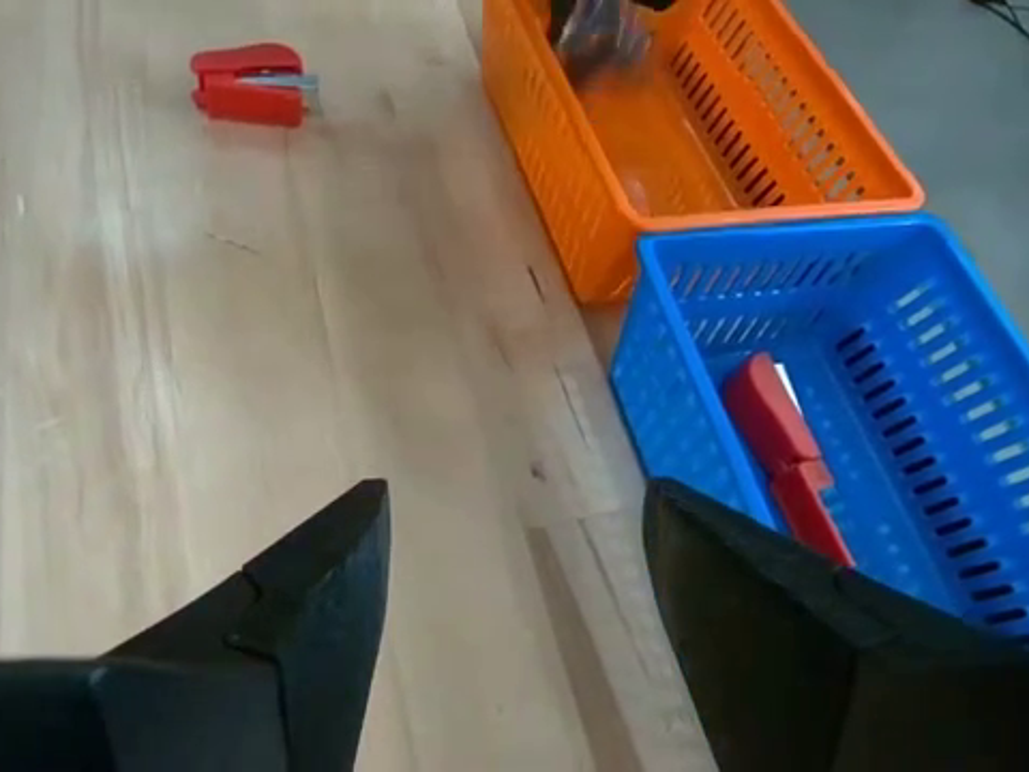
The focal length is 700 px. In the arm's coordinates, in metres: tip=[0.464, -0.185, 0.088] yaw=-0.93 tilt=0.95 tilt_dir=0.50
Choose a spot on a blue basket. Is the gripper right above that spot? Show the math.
Blue basket: at (985, 507)
Spot straight below the gripper: (439, 638)
Offset right in the image: about 0.164 m
Offset up in the image: about 0.040 m
Image right, in the arm's axes = (cos(yaw), sin(yaw)) = (cos(-0.93), sin(-0.93)) = (0.598, -0.802)
Image up, in the arm's axes = (-sin(yaw), cos(yaw)) = (0.802, 0.598)
Move = offset right * image right + offset up * image up = 0.164 * (0.598, -0.802) + 0.040 * (0.802, 0.598) = (0.130, -0.108) m
Target = tip + move = (0.464, -0.185) + (0.130, -0.108) = (0.594, -0.293) m
Distance to move = sqrt(0.130^2 + (-0.108)^2) = 0.169 m
Lined up (within 0.02 m)? 0.169 >= 0.02, so no
